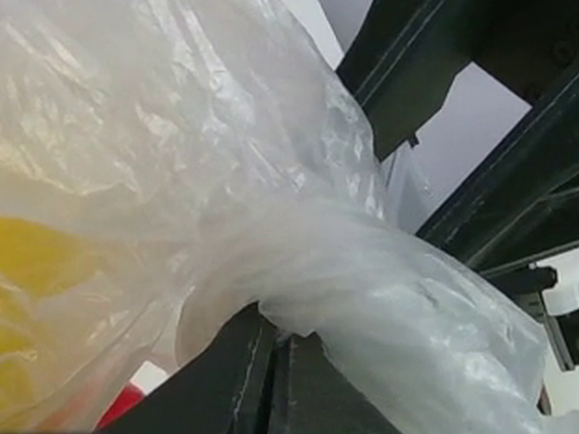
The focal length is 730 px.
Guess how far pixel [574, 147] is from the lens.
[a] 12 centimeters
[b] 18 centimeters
a

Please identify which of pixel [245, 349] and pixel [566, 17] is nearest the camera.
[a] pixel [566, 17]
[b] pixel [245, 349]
b

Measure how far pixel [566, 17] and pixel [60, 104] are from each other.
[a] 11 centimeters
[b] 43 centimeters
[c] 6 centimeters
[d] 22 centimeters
a

